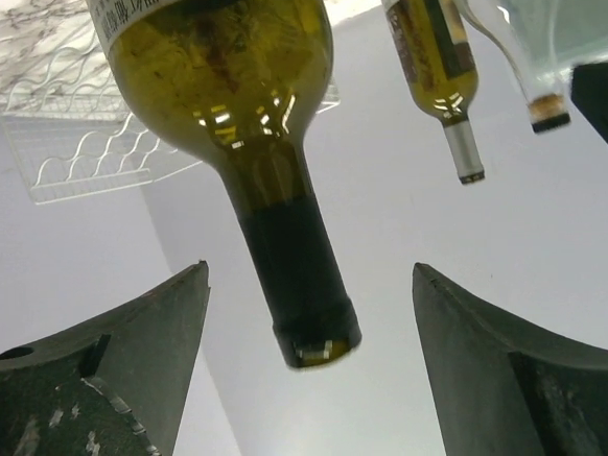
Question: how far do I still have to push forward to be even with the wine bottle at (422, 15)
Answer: 34 cm.

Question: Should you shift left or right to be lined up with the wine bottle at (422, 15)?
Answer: Right.

